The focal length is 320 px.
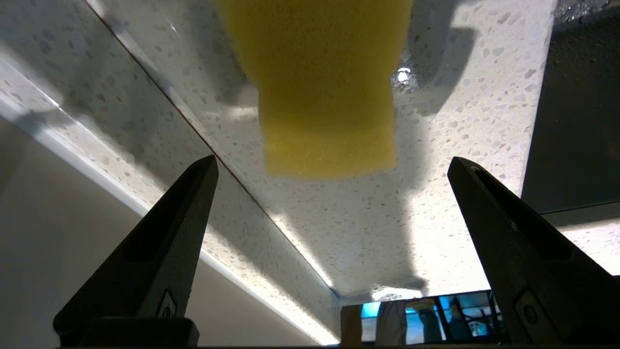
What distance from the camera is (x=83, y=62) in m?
0.103

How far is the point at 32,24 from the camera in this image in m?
0.092

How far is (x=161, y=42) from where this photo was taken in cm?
12.2

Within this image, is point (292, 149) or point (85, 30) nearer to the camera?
point (85, 30)

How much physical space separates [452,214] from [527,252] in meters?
0.134

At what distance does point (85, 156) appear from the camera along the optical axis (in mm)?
110

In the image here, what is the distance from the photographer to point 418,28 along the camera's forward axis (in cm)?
11.7

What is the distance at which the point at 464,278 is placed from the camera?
11.16 inches

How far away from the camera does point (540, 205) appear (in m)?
0.231

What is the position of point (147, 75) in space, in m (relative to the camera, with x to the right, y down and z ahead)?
(-0.068, -0.043, 0.131)

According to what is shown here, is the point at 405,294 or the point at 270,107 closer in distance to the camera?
the point at 270,107

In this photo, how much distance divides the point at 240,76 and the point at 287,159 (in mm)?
41

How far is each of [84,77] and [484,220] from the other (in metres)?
0.137

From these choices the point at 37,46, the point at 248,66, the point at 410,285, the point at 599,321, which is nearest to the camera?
the point at 599,321

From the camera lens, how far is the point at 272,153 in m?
0.144

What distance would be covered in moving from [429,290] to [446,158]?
0.605ft

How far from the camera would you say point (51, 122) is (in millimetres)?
98

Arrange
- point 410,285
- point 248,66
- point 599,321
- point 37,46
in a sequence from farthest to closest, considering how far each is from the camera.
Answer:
1. point 410,285
2. point 248,66
3. point 37,46
4. point 599,321

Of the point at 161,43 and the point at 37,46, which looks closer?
the point at 37,46

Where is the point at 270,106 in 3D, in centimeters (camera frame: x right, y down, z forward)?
(-1.7, -3.0, 13.1)

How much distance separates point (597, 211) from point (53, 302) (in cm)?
33.3

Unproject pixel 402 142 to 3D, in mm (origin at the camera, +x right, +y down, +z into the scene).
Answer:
(46, -19, 161)

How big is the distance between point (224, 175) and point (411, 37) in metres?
0.112
